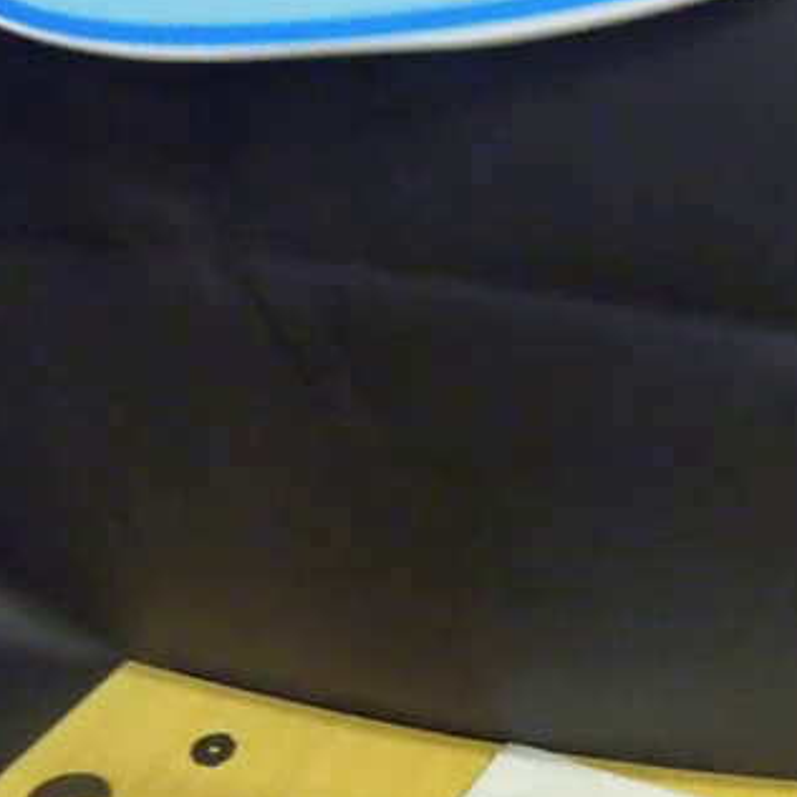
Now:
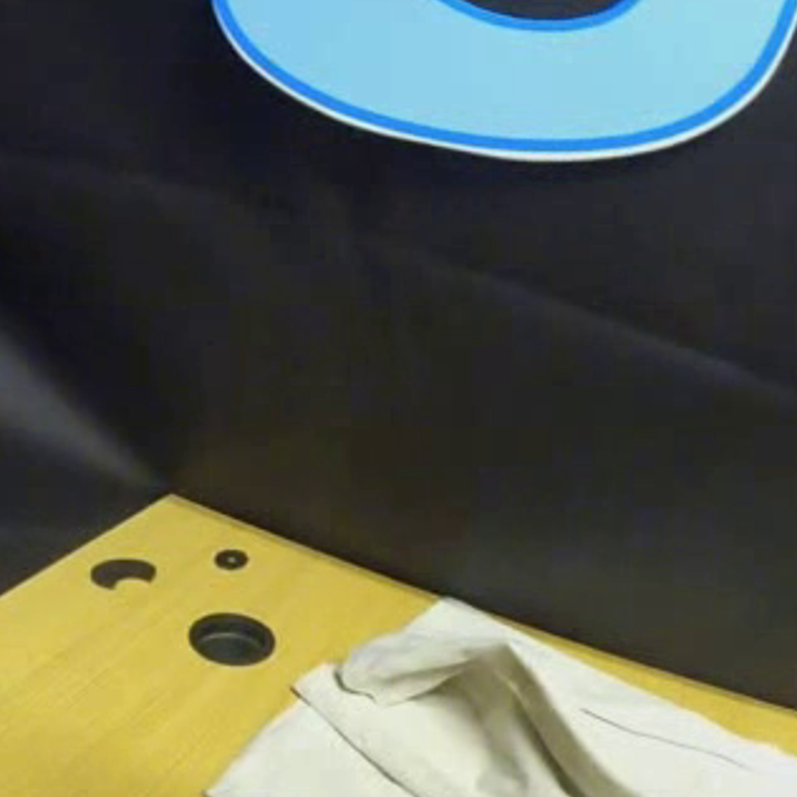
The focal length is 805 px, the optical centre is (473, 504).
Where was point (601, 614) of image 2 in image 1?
[750, 736]
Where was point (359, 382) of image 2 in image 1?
[314, 494]
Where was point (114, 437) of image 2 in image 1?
[26, 600]
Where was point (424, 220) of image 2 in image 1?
[343, 199]
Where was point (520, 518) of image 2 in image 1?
[619, 650]
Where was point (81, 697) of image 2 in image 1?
out of view
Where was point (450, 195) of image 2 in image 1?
[376, 141]
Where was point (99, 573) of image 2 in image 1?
out of view
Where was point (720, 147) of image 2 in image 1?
out of view
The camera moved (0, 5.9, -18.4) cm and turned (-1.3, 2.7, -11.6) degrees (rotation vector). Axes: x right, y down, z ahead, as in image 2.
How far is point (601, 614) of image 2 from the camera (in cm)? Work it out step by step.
Same point in image 1: (750, 736)
Lens distortion: too large to triangulate
Estimated depth: about 53.8 cm
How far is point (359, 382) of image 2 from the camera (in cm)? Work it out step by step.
Same point in image 1: (314, 494)
Lens distortion: too large to triangulate
Estimated depth: about 46.1 cm
